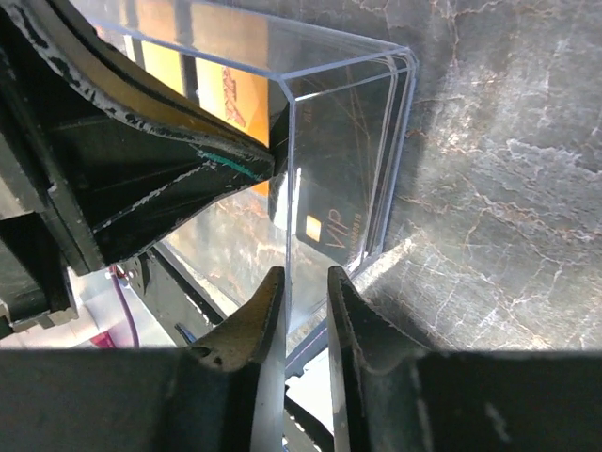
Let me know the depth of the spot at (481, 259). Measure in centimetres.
14.7 cm
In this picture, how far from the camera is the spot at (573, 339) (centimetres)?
13.4 cm
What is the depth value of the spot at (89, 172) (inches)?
5.1 in
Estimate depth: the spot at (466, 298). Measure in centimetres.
15.9 cm
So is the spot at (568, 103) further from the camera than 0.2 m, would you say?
no
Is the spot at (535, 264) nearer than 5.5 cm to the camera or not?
no
